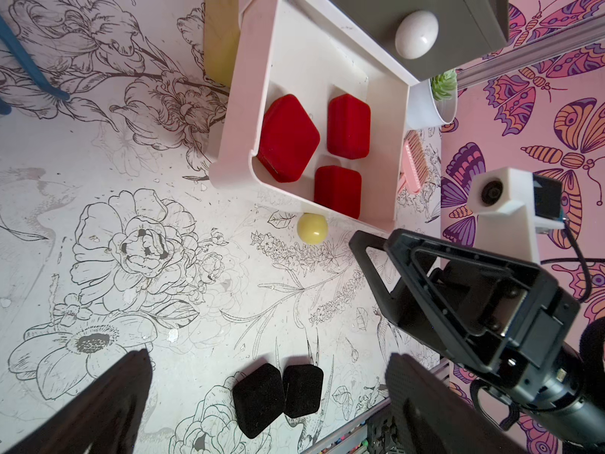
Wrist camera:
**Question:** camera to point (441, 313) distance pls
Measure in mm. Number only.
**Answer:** 158

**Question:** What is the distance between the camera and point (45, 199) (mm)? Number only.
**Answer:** 173

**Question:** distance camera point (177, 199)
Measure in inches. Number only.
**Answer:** 9.6

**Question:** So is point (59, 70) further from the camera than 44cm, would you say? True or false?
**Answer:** false

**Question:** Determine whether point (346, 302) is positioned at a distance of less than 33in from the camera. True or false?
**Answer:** true

